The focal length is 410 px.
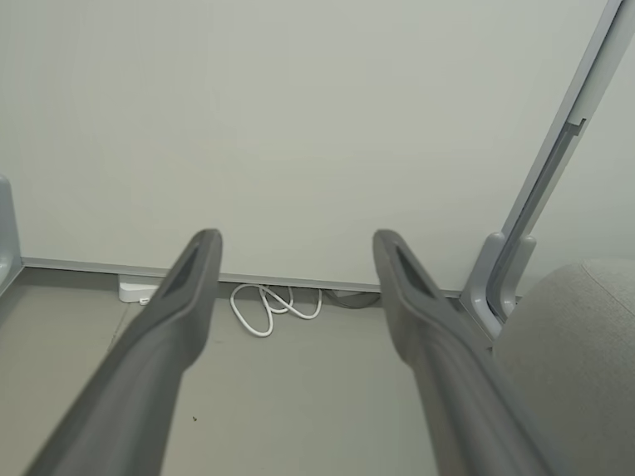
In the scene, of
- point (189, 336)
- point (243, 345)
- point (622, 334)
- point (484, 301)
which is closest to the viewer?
point (189, 336)

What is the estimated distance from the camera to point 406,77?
65.9cm

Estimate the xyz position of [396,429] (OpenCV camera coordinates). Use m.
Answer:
(0.130, 0.316, 0.684)

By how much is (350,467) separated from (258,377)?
0.208 m

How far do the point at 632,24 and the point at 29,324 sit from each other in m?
1.176

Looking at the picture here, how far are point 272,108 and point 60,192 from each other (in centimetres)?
39.4

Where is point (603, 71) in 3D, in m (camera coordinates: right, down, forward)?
(0.516, -0.301, 0.702)

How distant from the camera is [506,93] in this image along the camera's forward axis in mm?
698

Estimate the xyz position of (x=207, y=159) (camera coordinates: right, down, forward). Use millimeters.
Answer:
(-190, -135, 686)

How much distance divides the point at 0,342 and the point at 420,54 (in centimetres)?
84.8

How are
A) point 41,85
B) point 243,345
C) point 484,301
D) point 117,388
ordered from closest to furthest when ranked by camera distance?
point 117,388, point 41,85, point 243,345, point 484,301

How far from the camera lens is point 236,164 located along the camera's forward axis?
2.293ft

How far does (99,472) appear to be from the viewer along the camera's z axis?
0.053 metres

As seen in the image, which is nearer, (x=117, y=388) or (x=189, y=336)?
(x=117, y=388)

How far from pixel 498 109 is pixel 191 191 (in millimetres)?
569

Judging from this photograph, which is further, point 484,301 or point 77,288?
point 484,301

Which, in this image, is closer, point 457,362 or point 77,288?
point 457,362

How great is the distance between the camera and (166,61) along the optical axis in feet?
1.951

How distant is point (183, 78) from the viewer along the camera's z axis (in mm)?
611

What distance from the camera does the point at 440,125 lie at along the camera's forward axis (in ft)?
2.344

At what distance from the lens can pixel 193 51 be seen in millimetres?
593

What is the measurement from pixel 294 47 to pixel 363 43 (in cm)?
11.0

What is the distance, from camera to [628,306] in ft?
1.679
